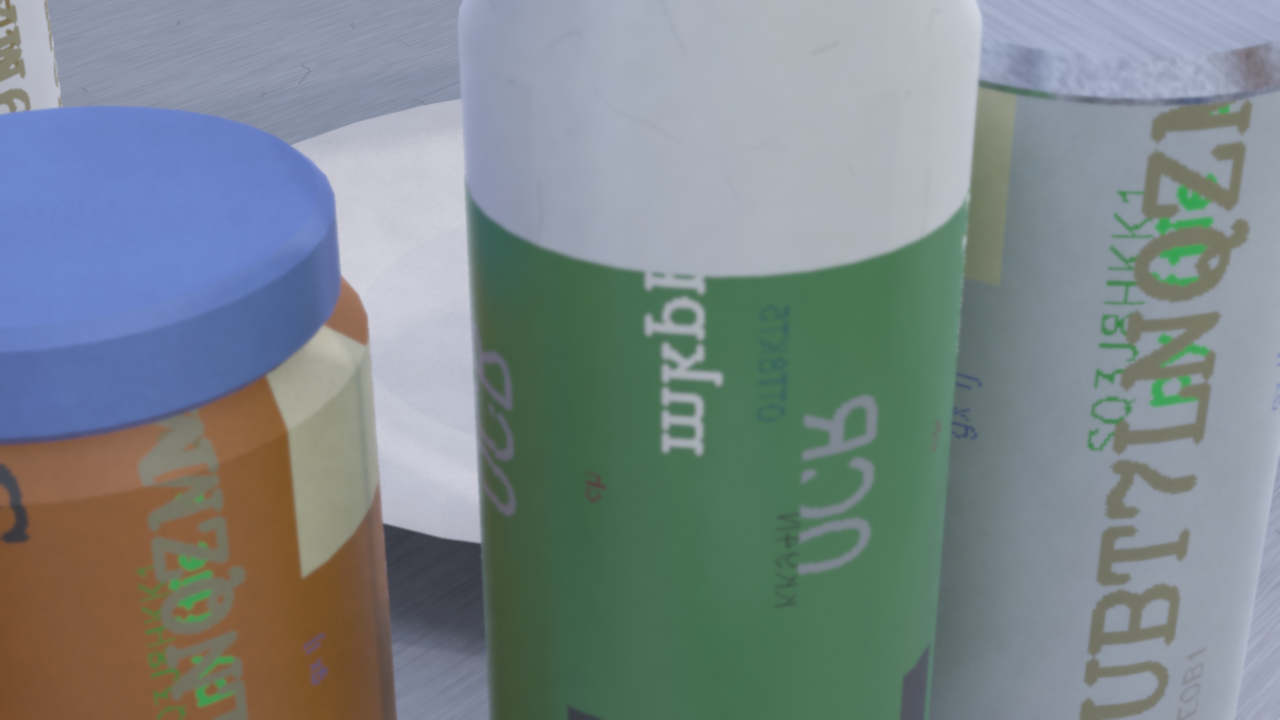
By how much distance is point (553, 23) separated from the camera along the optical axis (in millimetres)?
218

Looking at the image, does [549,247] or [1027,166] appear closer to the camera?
[549,247]

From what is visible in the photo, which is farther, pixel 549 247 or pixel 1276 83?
pixel 1276 83

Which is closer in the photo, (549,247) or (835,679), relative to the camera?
(549,247)

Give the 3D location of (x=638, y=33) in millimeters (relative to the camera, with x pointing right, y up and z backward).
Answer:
(0, 33, -213)

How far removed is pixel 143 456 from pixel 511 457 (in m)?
0.043

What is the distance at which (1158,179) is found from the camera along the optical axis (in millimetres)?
263

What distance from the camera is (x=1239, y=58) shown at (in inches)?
10.29

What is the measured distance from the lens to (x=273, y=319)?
9.78 inches

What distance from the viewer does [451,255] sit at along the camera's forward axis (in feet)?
1.588

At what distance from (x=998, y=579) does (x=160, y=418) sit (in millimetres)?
121

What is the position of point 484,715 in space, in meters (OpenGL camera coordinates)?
(-0.025, -0.058, -0.339)

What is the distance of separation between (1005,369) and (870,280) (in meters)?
0.059

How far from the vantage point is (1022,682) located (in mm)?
301

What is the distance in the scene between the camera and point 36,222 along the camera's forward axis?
10.10 inches

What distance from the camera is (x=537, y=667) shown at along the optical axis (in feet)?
0.845

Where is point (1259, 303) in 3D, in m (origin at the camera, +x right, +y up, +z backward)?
(0.083, 0.008, -0.279)

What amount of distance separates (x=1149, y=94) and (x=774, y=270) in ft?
0.214

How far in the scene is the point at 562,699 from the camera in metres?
0.256
